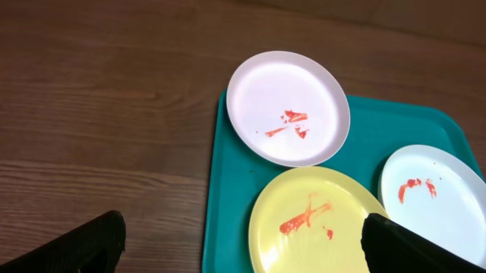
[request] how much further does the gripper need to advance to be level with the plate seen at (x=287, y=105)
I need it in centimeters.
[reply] 28.8 centimeters
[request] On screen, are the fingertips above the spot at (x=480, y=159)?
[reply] no
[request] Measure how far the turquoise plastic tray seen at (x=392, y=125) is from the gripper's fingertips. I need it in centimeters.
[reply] 40.7 centimeters
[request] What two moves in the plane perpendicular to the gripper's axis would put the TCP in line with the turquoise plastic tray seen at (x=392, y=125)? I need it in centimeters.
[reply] right by 24.9 centimeters / down by 9.1 centimeters
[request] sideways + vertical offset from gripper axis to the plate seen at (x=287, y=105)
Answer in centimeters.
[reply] right by 6.6 centimeters / down by 5.0 centimeters
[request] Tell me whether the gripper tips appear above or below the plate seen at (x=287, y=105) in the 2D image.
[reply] below
